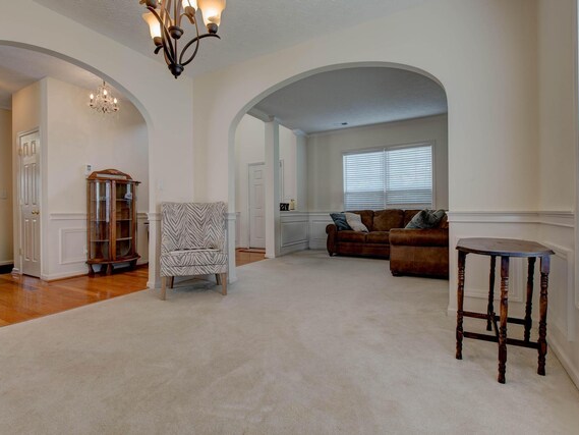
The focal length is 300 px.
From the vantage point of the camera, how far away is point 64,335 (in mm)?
2073

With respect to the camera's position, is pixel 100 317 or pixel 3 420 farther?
pixel 100 317

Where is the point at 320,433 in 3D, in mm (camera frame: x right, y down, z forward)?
(117, 840, 1186)

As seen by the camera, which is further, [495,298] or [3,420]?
[495,298]

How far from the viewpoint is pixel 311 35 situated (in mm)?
3025

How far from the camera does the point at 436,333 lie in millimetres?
2186

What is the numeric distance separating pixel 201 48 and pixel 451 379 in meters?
3.56

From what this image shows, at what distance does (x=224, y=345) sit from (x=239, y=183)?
19.8 ft

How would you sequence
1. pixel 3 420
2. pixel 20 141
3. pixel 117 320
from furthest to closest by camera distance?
pixel 20 141 > pixel 117 320 > pixel 3 420

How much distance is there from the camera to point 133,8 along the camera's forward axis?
2520 mm

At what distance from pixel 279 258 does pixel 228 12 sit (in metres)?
4.04

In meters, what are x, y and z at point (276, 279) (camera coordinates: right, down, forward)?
(-0.18, 0.80, 3.91)

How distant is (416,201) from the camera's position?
631 cm

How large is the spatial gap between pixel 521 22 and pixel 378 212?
4.17 m

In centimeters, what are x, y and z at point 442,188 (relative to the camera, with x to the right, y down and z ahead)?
(296, -56, 604)

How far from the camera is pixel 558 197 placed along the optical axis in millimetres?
1908

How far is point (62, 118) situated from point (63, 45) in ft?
6.25

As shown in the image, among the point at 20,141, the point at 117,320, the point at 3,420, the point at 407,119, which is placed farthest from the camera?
the point at 407,119

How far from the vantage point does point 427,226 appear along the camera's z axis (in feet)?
14.3

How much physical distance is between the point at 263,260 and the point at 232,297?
248 cm

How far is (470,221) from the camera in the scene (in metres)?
2.47

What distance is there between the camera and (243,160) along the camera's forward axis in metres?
7.63

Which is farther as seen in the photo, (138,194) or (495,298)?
(138,194)
